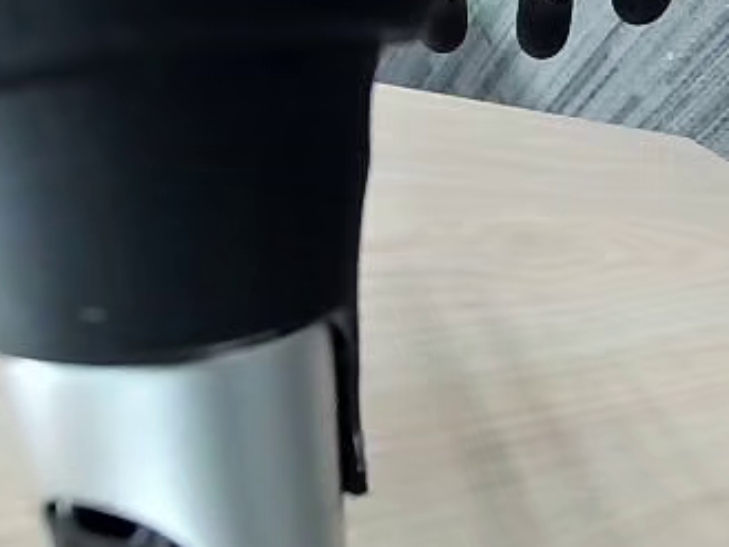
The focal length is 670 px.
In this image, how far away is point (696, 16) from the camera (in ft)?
2.377

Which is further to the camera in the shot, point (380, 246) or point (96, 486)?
point (380, 246)

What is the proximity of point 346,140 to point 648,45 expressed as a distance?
0.851 m

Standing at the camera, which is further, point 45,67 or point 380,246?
point 380,246

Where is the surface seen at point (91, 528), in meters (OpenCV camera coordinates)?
(-0.028, 0.026, 0.075)

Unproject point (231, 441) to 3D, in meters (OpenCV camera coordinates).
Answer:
(-0.013, 0.017, 0.072)

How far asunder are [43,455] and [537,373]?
9.70 inches

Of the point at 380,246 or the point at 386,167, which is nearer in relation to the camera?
the point at 380,246

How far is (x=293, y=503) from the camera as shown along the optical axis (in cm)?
7.7

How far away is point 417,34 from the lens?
0.066 meters

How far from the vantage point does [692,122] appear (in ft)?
2.421

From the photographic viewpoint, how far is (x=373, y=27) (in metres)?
0.059

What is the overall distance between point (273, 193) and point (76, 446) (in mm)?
33

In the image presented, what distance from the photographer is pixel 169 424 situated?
69 millimetres

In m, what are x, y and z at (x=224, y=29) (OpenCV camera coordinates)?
(-0.011, -0.019, 0.052)

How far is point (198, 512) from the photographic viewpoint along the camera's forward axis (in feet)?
0.239

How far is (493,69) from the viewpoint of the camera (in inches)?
40.69

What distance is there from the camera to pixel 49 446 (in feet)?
0.240

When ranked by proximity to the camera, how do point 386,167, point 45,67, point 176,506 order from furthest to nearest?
point 386,167 → point 176,506 → point 45,67

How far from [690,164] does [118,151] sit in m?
0.645

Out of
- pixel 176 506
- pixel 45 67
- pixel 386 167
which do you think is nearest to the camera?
pixel 45 67

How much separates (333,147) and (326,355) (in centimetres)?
2.4
